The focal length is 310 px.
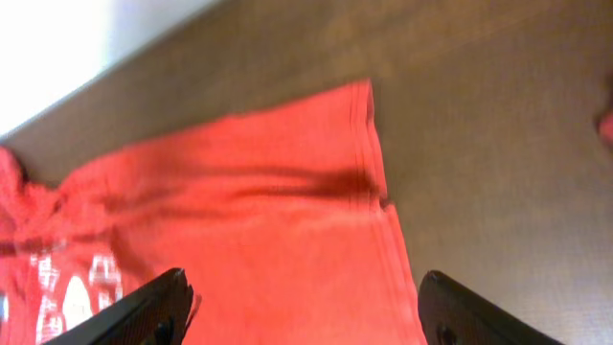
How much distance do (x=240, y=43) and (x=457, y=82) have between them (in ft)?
0.680

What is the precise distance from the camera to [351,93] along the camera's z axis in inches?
10.73

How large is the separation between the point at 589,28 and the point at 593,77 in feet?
0.110

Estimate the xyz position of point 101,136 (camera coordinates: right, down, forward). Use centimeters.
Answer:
(-26.1, -4.5, 39.7)

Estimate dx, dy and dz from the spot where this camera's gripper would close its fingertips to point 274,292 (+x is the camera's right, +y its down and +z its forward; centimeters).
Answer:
(-2.8, 8.3, 20.7)

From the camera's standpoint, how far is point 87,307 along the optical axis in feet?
1.342

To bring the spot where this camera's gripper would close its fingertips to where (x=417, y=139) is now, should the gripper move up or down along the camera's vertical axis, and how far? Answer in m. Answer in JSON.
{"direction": "up", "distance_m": 0.061}

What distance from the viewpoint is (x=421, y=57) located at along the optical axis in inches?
9.85

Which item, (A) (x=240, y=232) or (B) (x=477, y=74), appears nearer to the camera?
(B) (x=477, y=74)

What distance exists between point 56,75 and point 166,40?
147 millimetres

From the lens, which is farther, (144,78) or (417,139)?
(144,78)

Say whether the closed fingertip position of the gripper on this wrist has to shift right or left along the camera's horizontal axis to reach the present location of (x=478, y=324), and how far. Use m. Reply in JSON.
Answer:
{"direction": "right", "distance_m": 0.037}

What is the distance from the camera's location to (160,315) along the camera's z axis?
0.252ft

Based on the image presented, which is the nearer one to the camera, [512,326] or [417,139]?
[512,326]

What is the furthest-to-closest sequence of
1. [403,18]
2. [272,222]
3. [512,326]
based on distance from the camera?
1. [272,222]
2. [403,18]
3. [512,326]

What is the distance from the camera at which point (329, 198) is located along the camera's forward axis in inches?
11.03

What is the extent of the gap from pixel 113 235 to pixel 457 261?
1.278 feet

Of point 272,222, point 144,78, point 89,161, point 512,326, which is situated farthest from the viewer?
point 89,161

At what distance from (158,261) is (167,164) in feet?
0.372

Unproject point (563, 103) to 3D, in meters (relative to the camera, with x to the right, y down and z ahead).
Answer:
(0.182, -0.048, 0.215)

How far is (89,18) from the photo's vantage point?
0.991 feet

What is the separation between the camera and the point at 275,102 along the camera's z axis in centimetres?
30.1

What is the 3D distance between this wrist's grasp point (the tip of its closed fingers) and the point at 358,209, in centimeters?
18.2

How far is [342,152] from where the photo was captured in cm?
27.6

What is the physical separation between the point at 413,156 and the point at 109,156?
14.26 inches

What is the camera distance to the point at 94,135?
40.2 centimetres

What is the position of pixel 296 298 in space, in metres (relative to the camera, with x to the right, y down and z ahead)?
(-0.007, 0.120, 0.293)
